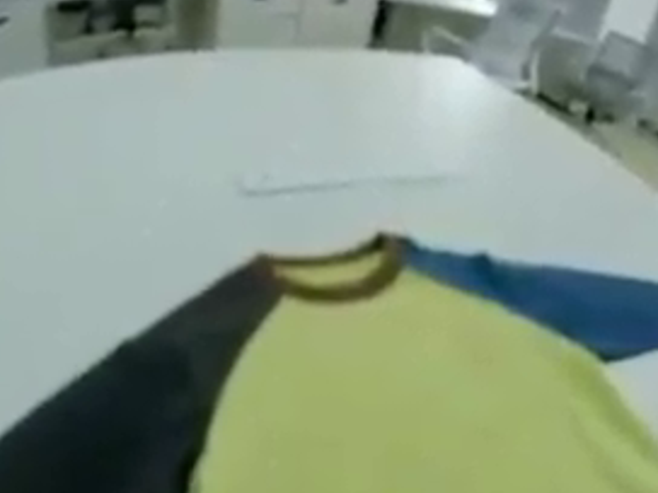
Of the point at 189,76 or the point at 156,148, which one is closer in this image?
the point at 156,148

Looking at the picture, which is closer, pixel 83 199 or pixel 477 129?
pixel 83 199

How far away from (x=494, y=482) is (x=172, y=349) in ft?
0.79

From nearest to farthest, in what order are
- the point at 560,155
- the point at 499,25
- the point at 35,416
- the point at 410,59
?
the point at 35,416
the point at 560,155
the point at 410,59
the point at 499,25

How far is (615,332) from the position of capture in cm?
44.4

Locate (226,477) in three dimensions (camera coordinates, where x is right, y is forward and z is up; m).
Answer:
(-0.062, 0.273, -0.131)

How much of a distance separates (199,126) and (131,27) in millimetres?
4178

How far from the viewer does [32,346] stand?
0.34 metres

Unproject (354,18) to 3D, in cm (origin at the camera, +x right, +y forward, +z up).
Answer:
(10.7, 243.6, 117.5)

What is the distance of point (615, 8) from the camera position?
3.50 m

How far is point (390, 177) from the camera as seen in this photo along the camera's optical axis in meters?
0.62

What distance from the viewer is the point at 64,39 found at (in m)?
3.87

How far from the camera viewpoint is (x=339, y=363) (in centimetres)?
36.3

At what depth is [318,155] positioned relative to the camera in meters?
0.64

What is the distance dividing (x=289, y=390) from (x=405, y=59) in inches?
39.70

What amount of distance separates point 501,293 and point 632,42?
3.83 meters

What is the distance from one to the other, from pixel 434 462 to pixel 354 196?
13.15 inches

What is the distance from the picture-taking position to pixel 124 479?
0.26 meters

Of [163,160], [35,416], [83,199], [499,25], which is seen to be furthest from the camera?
[499,25]

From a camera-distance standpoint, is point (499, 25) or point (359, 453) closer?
point (359, 453)

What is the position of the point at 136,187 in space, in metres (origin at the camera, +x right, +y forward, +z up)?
(-0.209, 0.534, 0.071)

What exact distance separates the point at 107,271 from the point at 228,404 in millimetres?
180

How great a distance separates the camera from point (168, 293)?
40.3 centimetres
